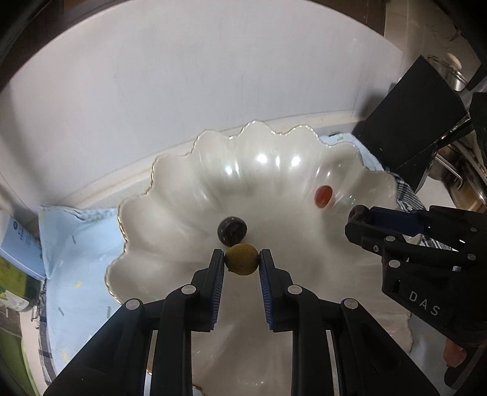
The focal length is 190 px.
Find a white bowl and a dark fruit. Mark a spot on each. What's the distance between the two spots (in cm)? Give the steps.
White bowl: pixel (183, 182), depth ~ 18.8 cm
Dark fruit: pixel (232, 229), depth ~ 17.1 cm
Difference in the image plane ~ 7.0 cm
Depth difference = 18.8 - 17.1 = 1.7 cm
Straight-line distance = sqrt(difference in the image plane**2 + depth difference**2) = sqrt(7.0**2 + 1.7**2) = 7.2 cm
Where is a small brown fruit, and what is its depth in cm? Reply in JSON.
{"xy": [242, 259], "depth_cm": 11.4}
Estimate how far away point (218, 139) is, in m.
0.203
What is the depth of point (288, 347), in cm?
11.6
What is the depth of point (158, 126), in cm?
17.9
